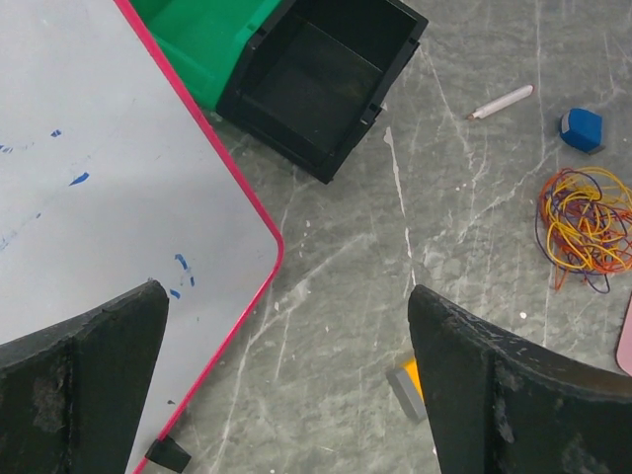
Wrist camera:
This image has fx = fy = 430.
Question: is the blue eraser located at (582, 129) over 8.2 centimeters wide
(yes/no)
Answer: No.

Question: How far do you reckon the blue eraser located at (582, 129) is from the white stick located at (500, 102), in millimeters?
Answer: About 105 millimeters.

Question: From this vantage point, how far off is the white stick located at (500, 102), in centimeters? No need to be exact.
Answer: About 49 centimeters.

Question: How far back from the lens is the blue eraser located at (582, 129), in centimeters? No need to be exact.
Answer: About 50 centimeters.

